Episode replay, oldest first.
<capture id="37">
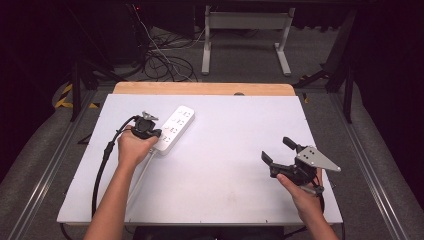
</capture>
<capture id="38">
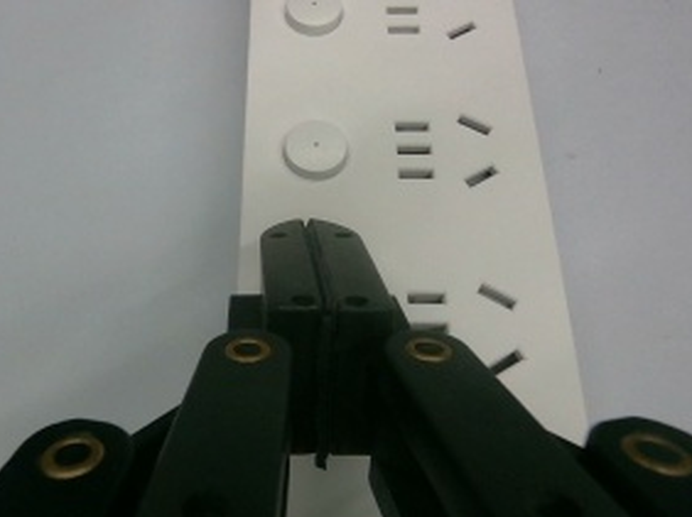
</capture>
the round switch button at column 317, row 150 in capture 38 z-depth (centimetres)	12.5
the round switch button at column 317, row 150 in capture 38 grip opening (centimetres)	1.5
